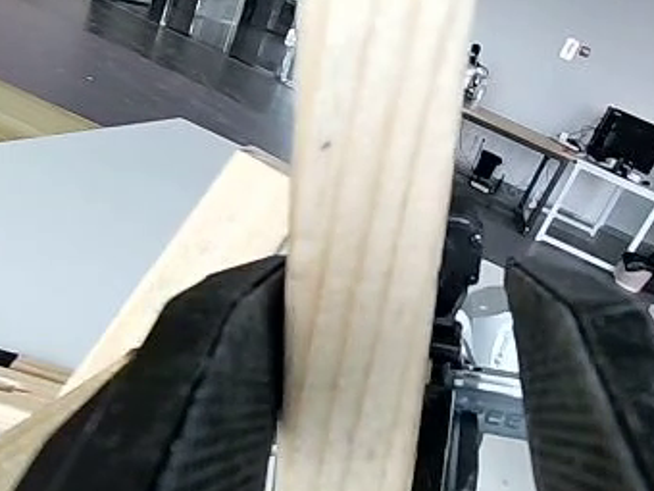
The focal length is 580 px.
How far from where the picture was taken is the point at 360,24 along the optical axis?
74 mm

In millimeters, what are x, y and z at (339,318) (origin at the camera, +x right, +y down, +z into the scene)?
(2, 10, 81)

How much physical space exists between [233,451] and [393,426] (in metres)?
0.029

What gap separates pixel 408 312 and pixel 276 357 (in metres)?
0.021

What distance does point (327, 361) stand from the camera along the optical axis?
0.084m

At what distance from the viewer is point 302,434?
9.0 cm

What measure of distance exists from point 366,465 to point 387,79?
57 mm

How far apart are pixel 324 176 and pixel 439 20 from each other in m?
0.025

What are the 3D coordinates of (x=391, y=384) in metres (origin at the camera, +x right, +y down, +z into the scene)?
(0.009, 0.020, 0.084)

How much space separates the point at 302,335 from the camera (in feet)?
0.272

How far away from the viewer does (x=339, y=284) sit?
80 millimetres

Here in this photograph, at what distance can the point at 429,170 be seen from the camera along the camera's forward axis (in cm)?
7.7

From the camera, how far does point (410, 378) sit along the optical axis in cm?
8.3

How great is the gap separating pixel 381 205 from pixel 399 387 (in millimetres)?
27

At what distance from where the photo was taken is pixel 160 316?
7.7cm

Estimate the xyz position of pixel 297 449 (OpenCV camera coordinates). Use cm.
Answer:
(-0.4, 3.2, 9.2)

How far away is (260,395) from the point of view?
8.1 cm
